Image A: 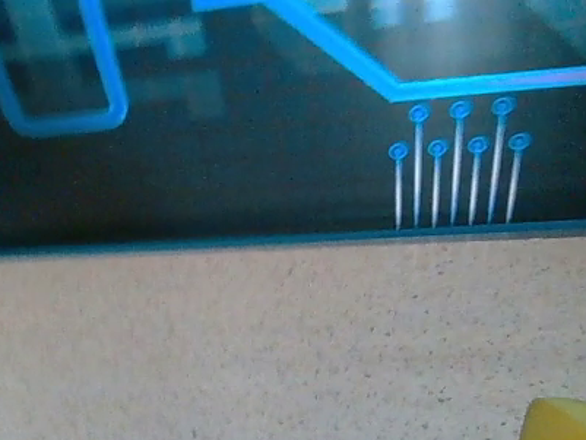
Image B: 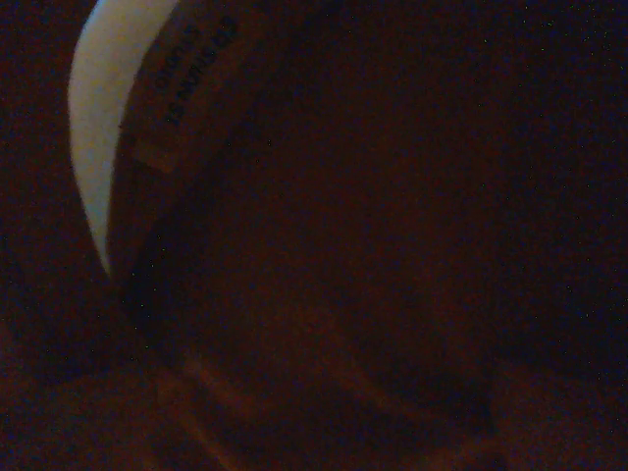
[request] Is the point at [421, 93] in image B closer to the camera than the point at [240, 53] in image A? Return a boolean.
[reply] true
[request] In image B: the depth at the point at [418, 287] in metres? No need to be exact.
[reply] 0.10 m
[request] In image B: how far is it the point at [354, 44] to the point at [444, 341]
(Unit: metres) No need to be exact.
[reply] 0.08 m
